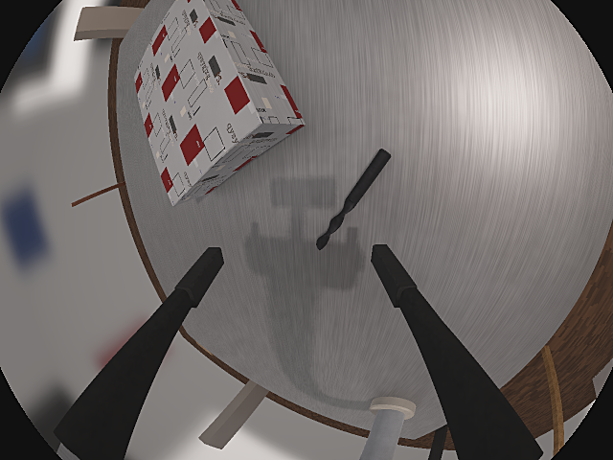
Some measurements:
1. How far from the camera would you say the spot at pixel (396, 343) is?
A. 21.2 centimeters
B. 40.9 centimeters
A.
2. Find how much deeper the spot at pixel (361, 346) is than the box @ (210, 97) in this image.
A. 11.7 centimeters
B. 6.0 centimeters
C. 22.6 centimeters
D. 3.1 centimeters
A.
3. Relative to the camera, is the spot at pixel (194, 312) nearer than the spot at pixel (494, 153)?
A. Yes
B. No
B.
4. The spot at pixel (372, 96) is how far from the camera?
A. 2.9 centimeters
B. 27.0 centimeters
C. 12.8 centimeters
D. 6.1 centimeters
C.
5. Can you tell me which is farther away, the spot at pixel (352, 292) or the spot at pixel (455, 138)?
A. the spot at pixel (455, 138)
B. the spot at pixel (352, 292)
B.
